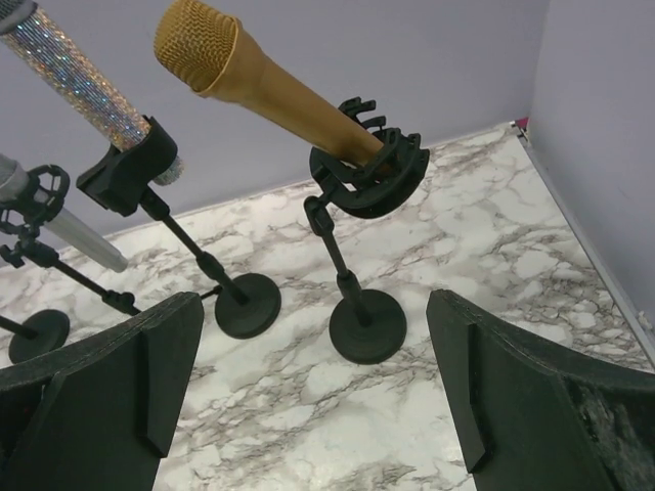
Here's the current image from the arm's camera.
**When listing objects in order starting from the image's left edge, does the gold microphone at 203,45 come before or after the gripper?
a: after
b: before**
b

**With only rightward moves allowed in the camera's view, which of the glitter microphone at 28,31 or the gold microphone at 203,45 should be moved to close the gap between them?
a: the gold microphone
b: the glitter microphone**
b

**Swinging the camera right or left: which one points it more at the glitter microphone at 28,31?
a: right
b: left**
b

